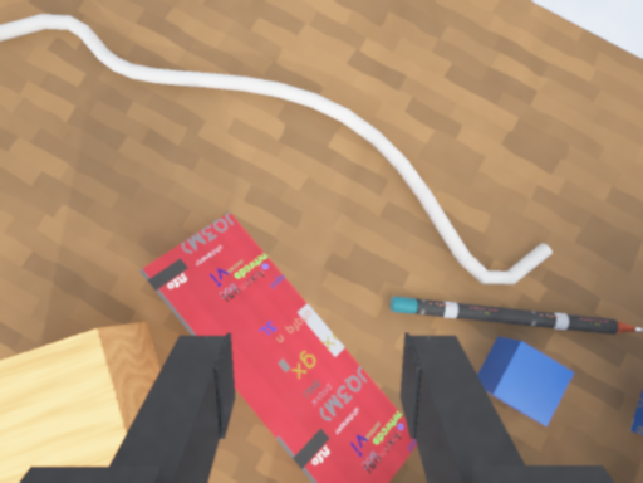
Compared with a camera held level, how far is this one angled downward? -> ~83 deg
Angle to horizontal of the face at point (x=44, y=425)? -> ~0 deg
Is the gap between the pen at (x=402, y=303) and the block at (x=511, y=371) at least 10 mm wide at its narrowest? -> no
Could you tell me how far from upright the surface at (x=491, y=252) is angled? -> ~90 deg
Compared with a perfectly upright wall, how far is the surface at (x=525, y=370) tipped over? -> ~90 deg
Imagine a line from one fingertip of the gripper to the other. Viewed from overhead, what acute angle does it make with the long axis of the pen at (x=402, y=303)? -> ~6 deg
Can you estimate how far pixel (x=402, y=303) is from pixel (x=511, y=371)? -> ~55 mm
